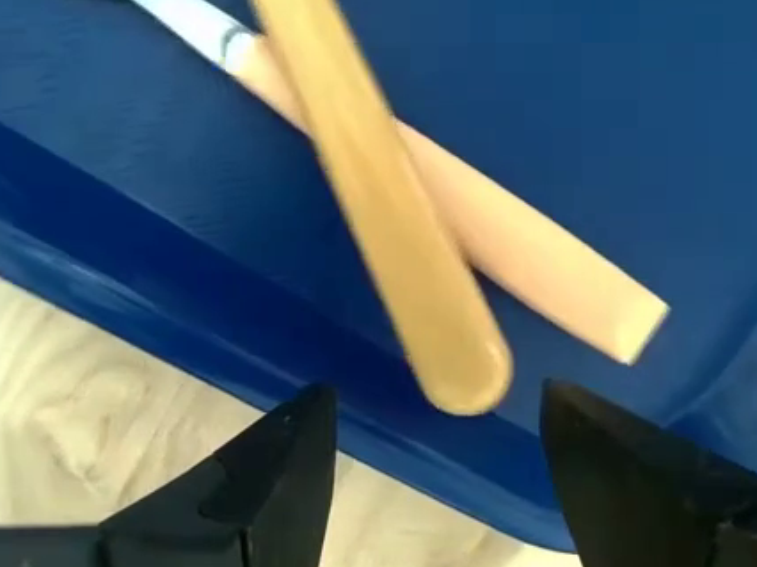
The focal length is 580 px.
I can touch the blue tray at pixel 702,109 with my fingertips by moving 7 cm right, 5 cm up and 6 cm forward.
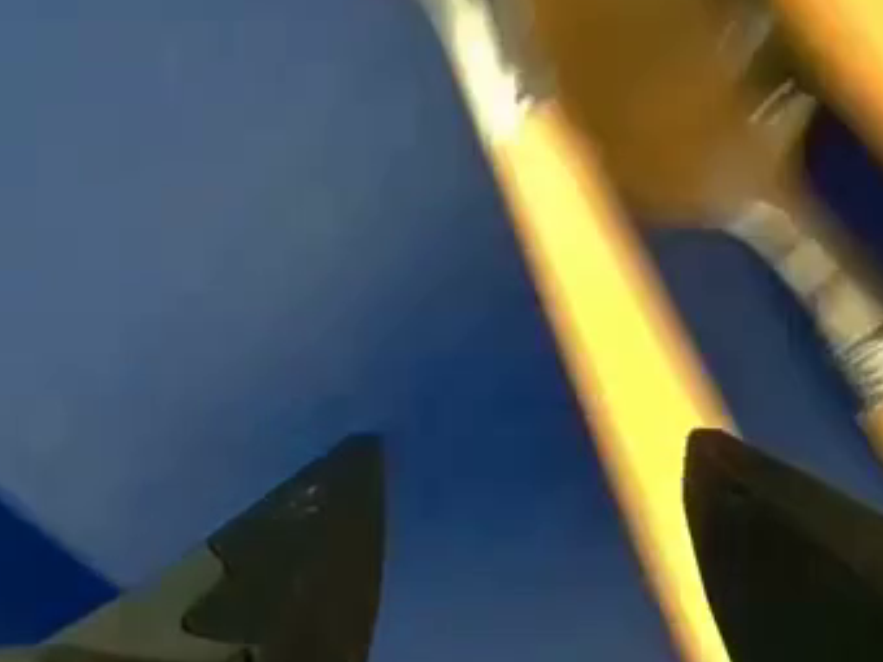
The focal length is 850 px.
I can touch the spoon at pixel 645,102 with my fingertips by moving 2 cm right, 4 cm up and 4 cm forward.
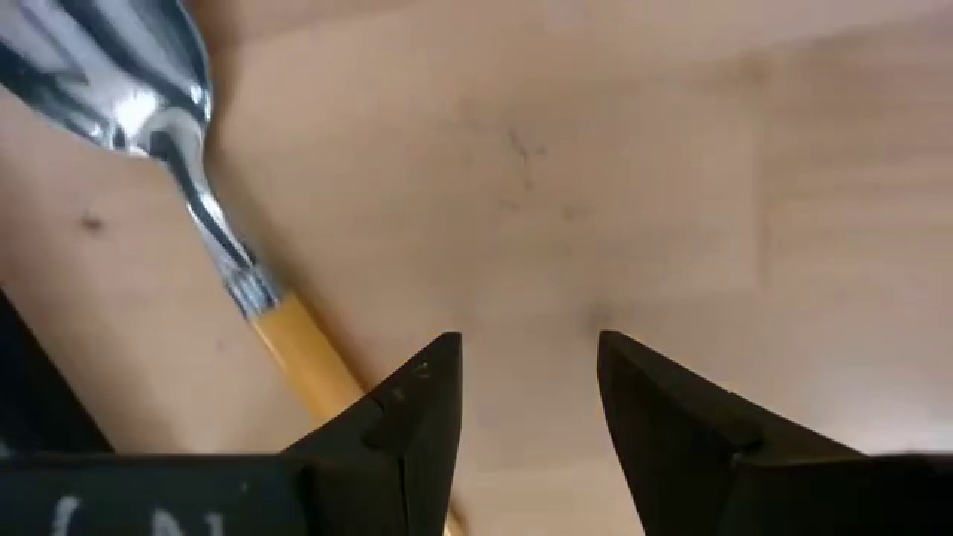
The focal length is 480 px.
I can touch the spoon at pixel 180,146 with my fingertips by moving 7 cm left, 5 cm up and 0 cm forward.
